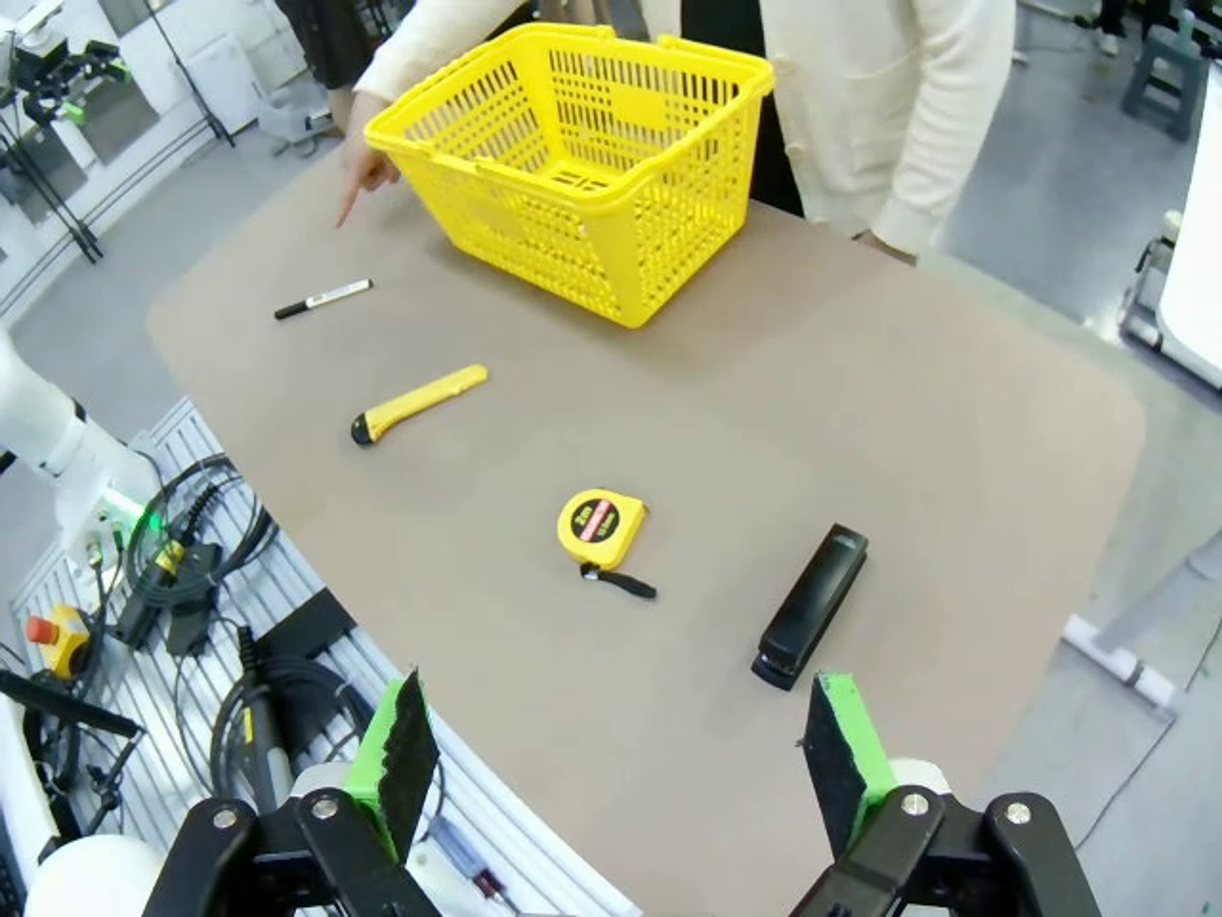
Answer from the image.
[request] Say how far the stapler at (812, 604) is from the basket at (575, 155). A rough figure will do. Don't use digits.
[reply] Twenty-five inches
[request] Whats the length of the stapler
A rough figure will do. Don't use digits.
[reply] Five inches
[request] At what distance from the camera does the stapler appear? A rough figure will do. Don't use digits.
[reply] Seventeen inches
